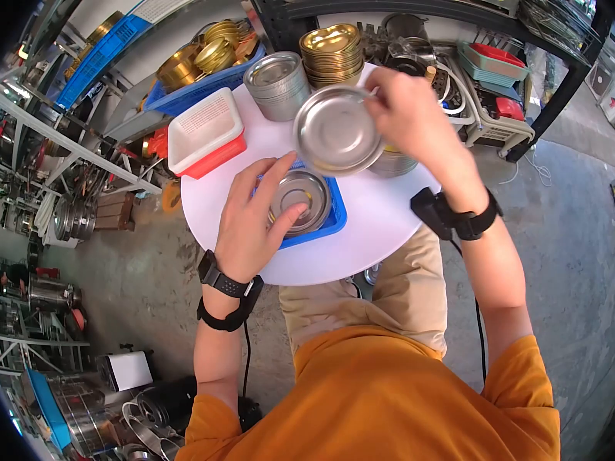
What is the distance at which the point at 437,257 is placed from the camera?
1.662ft

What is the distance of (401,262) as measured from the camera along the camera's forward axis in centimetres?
52.5

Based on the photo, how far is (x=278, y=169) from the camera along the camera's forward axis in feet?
0.80

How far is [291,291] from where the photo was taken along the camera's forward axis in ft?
1.93

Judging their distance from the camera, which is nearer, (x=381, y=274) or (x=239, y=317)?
(x=239, y=317)

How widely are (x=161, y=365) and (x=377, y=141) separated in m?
1.81

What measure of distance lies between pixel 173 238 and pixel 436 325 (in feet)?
5.17

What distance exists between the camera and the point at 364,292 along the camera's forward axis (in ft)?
3.19

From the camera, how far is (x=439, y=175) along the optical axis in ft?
0.60

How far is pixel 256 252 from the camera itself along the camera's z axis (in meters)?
0.26

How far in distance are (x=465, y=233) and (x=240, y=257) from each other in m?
0.24

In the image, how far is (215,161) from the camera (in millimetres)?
458

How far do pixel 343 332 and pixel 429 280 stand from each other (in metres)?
0.23

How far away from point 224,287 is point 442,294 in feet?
1.46

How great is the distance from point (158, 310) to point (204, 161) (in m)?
1.39

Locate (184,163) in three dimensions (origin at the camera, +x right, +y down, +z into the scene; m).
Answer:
(-0.246, -0.132, 0.409)

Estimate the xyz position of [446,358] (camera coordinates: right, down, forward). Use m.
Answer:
(0.666, 0.626, 0.870)

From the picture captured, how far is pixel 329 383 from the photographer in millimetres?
275

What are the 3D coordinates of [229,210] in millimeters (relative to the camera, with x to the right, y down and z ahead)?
(-87, -22, 252)
